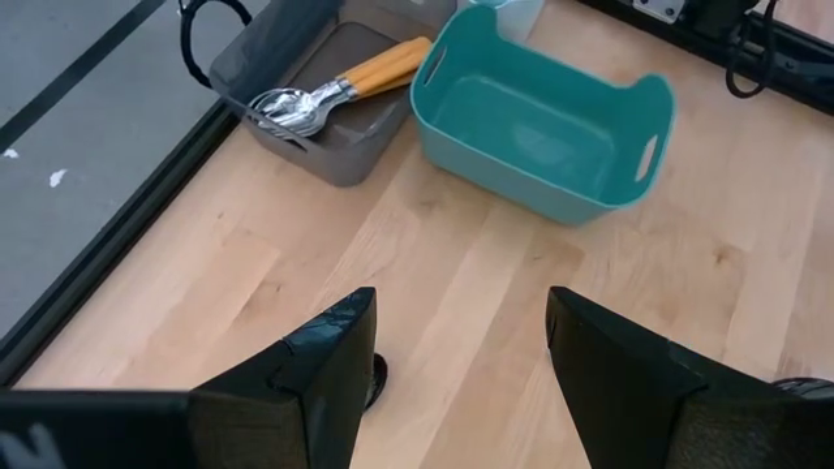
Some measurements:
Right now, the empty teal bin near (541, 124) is 35.9 cm from the gripper tips.
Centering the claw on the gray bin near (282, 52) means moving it 14.6 cm left and 8.6 cm up.
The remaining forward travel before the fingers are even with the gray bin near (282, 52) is 34.8 cm.
